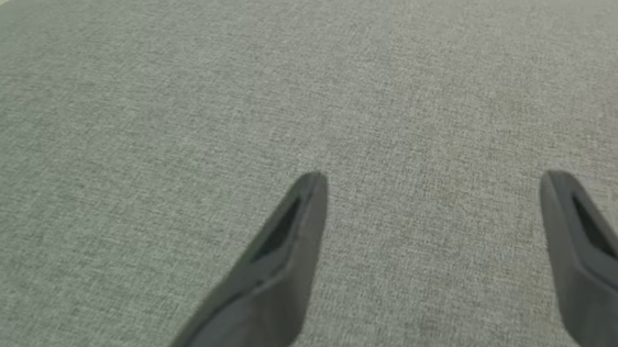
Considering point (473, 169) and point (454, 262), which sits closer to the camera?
point (454, 262)

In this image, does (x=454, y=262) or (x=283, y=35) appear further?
(x=283, y=35)

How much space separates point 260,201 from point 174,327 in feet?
0.172

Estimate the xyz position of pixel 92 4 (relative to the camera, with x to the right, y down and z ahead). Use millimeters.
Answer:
(-117, -94, 321)

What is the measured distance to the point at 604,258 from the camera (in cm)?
7.4

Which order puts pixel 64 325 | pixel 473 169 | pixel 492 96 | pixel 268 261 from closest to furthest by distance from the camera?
pixel 268 261 < pixel 64 325 < pixel 473 169 < pixel 492 96

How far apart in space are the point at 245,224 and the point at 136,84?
98 mm

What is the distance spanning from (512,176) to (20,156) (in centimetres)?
19.0

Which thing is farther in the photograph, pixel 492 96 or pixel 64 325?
pixel 492 96

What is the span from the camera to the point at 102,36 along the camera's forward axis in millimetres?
288

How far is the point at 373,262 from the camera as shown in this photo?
0.181 metres

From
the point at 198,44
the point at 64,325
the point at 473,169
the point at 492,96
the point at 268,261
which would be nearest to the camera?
the point at 268,261

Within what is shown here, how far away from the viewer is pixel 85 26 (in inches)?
11.76

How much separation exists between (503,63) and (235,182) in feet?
0.502

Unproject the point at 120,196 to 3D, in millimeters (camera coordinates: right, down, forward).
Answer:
(-66, 8, 207)

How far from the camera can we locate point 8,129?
0.237 m

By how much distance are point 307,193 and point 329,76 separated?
16.3 centimetres

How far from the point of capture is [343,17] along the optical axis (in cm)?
30.0

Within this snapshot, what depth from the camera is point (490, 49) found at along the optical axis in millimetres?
274

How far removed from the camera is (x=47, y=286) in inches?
7.26

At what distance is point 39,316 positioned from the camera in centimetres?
17.8

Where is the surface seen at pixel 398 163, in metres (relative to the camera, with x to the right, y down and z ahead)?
(0.036, -0.004, 0.211)

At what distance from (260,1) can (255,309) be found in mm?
265
